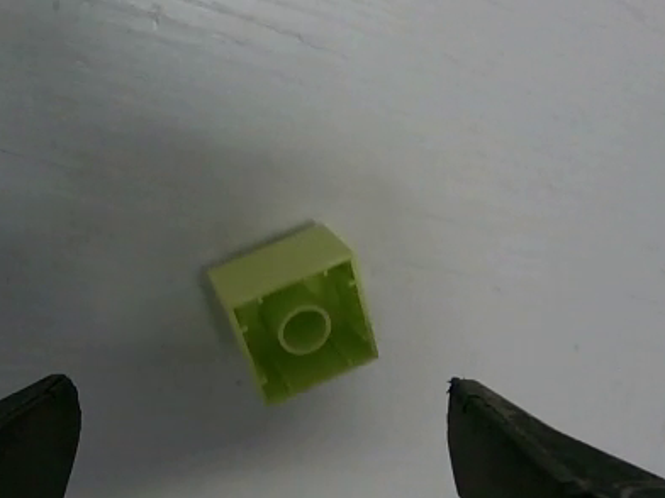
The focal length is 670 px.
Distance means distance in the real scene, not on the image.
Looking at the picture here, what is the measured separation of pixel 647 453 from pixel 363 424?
5.39 inches

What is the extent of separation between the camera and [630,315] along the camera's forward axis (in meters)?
0.231

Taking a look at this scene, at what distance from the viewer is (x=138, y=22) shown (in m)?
0.138

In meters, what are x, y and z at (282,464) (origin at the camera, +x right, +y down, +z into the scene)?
(-0.015, 0.067, 0.200)

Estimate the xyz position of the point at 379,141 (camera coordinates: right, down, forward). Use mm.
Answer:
(11, -26, 170)

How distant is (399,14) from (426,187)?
0.144 ft

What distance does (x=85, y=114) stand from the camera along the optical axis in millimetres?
141

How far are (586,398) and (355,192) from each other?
0.129 m

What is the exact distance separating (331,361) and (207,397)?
4.0 cm

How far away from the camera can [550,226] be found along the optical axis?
202 millimetres

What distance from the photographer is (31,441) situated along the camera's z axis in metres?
0.117

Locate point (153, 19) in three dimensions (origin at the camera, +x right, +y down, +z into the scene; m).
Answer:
(-0.037, -0.047, 0.139)

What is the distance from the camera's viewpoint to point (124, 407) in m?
0.171

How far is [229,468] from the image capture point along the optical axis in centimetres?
19.2

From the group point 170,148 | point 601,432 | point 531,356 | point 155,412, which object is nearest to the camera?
point 170,148

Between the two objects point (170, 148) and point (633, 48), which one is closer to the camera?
point (170, 148)

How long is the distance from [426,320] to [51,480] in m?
0.114

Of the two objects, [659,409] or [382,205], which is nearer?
[382,205]

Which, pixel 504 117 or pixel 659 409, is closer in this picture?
pixel 504 117

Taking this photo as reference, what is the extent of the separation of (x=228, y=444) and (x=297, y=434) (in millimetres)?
22

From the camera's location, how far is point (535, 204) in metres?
0.196

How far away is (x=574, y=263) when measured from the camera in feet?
0.695

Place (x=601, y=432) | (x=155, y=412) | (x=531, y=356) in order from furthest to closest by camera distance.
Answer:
(x=601, y=432) > (x=531, y=356) > (x=155, y=412)
